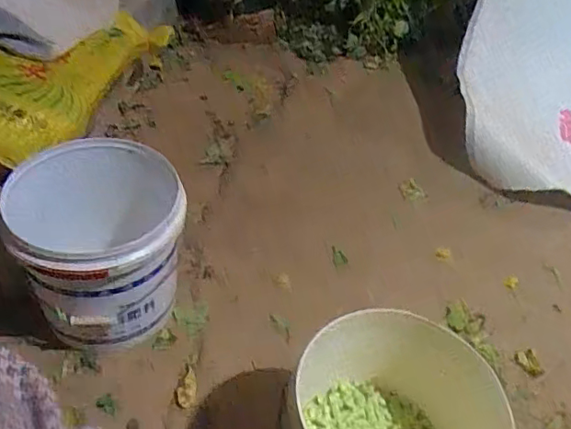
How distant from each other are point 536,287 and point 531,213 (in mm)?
215

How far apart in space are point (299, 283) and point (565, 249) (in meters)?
0.578

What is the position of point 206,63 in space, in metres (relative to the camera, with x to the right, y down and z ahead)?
(-0.211, -0.403, 1.466)

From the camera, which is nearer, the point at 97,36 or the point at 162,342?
the point at 162,342

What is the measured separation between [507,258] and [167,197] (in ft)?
2.362

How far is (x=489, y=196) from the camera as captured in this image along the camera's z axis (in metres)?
1.262

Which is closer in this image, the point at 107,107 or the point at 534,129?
the point at 107,107

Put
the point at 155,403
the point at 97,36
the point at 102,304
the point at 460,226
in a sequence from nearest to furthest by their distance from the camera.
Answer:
the point at 102,304 → the point at 155,403 → the point at 97,36 → the point at 460,226

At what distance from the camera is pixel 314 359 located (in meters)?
0.732

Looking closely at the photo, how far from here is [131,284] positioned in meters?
0.776

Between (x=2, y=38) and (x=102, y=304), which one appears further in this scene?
(x=2, y=38)

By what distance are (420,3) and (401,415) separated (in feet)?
4.633

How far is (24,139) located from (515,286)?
921 millimetres

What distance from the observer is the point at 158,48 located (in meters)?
1.211

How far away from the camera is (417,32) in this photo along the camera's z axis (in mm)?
1798

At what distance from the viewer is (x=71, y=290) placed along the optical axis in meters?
0.751

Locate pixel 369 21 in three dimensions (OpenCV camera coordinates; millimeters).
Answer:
(244, -564, 1623)

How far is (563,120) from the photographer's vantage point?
1.400 meters

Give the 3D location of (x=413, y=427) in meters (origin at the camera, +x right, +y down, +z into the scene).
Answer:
(0.179, 0.299, 0.780)

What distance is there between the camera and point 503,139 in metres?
1.305

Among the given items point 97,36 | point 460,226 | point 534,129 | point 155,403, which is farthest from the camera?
point 534,129

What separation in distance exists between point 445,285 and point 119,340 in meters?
0.616

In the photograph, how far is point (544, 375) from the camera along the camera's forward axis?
0.930 m
